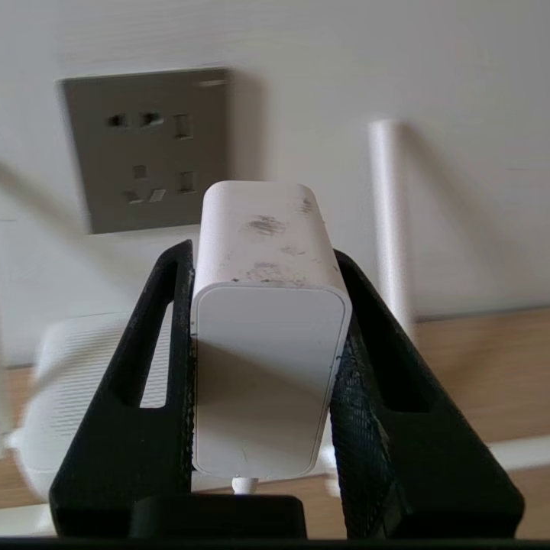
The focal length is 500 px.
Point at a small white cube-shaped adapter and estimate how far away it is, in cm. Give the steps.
Location: (270, 302)
Edges: (192, 328), (346, 332)
Size in pixels = √((346 - 192)² + (332 - 328)²) = 154 px
Physical size ≈ 2.9 cm
Distance from the camera = focal length · physical size / size in pixels = 500 · 2.9 / 154 = 9.4 cm
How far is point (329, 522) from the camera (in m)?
0.27
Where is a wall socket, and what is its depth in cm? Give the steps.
Location: (148, 119)
Edges: (144, 73), (155, 226)
Size in pixels = √((155 - 144)² + (226 - 73)²) = 153 px
Physical size ≈ 8.8 cm
Distance from the camera = focal length · physical size / size in pixels = 500 · 8.8 / 153 = 28.8 cm
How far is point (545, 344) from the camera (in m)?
0.35
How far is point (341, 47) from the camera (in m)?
0.28
